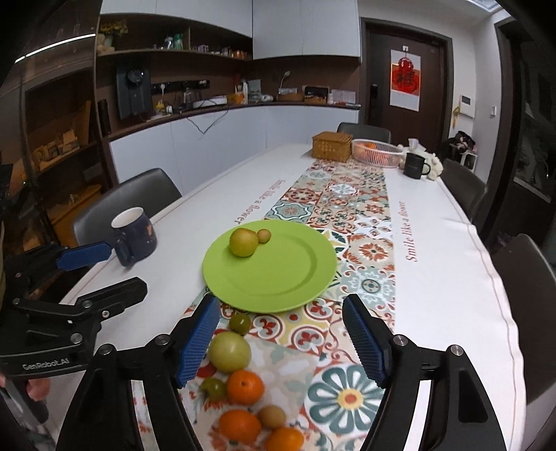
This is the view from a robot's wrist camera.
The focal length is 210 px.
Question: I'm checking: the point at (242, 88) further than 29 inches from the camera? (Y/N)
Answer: Y.

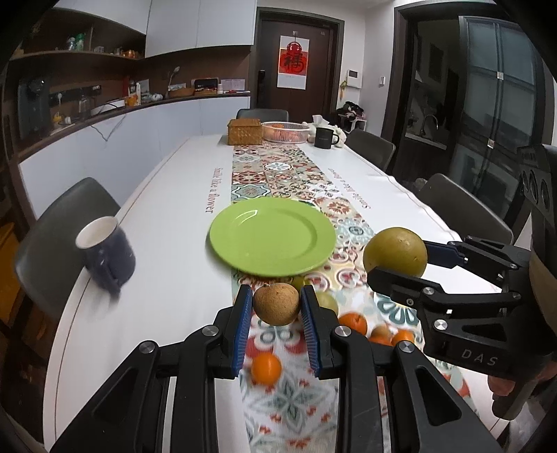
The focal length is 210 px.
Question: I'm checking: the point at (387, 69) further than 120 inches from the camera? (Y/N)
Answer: N.

